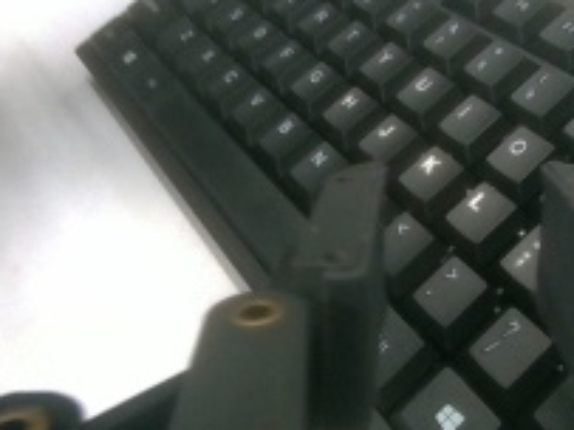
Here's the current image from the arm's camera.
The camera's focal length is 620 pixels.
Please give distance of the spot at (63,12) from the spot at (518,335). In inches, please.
11.5 inches
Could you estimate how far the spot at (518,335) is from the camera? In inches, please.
5.0 inches
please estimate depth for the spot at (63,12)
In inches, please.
13.1 inches
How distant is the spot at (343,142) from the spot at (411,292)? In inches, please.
2.1 inches
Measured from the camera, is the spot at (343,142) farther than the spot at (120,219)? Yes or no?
no
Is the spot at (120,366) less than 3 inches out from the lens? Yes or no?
no
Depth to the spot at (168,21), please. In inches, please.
10.0 inches
